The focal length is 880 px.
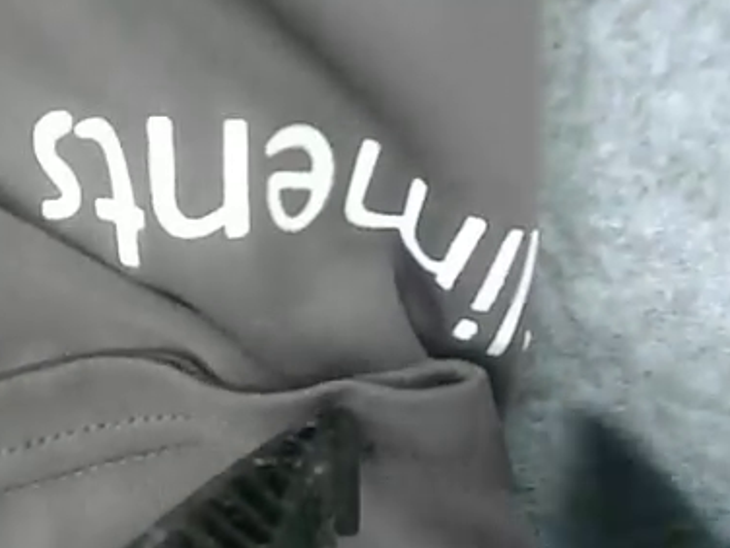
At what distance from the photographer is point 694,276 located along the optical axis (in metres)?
0.13

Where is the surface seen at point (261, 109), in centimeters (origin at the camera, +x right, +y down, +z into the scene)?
(-1.4, -2.2, 12.3)

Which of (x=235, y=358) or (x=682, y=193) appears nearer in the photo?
(x=682, y=193)

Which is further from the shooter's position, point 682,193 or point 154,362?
point 154,362

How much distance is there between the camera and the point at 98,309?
14.4 cm

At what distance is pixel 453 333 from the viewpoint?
0.441 feet

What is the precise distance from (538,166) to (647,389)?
0.138ft

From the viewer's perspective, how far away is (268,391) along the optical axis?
146 mm

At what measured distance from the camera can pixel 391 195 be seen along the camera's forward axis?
4.94 inches

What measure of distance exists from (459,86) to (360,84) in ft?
0.04

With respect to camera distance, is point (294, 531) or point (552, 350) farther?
point (552, 350)

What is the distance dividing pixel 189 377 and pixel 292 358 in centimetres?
1.8

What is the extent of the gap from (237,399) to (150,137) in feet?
0.15

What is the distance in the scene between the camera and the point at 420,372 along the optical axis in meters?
0.14

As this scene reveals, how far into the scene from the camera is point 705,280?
12.7 centimetres

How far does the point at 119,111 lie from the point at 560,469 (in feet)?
0.29

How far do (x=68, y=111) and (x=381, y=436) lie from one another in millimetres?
67

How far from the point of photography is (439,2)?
0.11 metres

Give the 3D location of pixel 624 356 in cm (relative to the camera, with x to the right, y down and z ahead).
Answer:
(4.0, 1.3, 13.5)

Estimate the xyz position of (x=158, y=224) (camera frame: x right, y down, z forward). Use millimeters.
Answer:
(-31, -7, 135)

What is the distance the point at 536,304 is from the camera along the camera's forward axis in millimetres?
133
